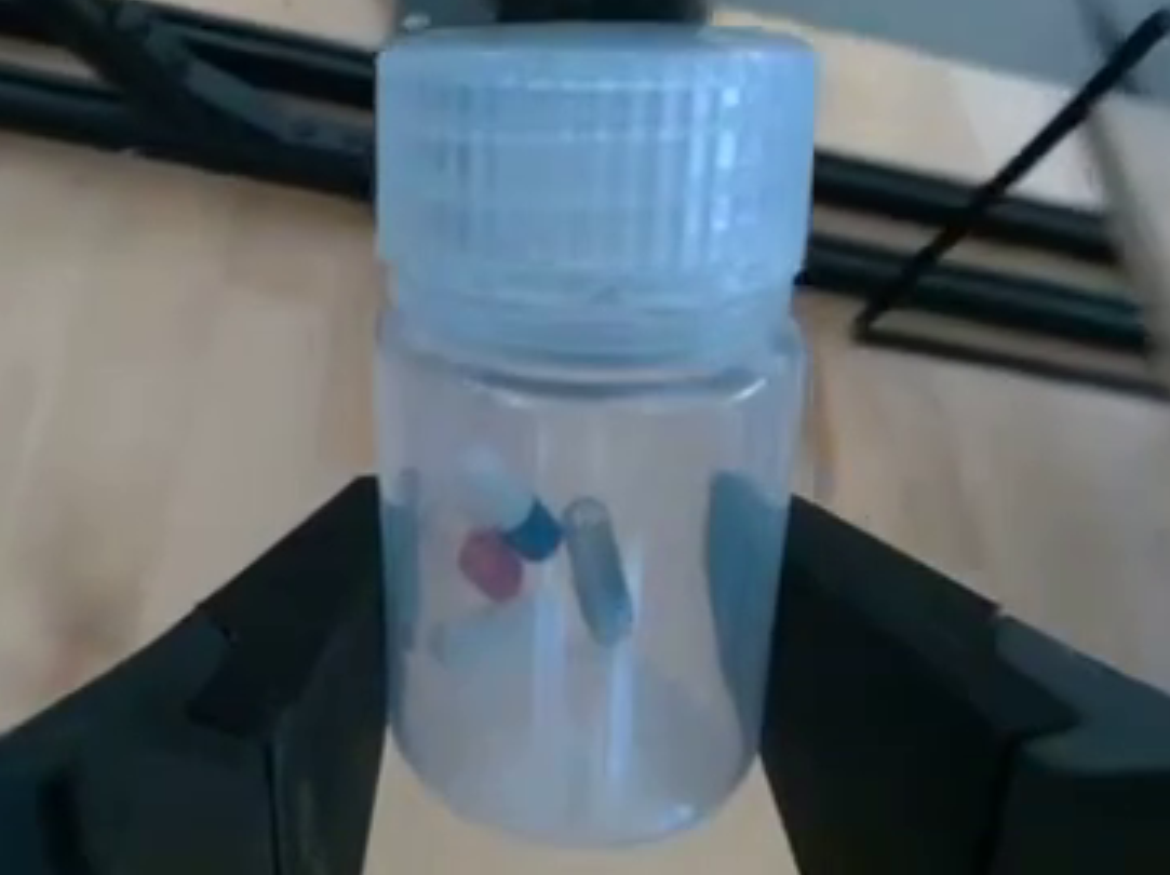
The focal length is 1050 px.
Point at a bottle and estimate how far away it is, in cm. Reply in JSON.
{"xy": [591, 147], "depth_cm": 6.9}
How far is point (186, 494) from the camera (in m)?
0.357
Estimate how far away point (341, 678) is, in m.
0.080
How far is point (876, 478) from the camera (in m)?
0.427
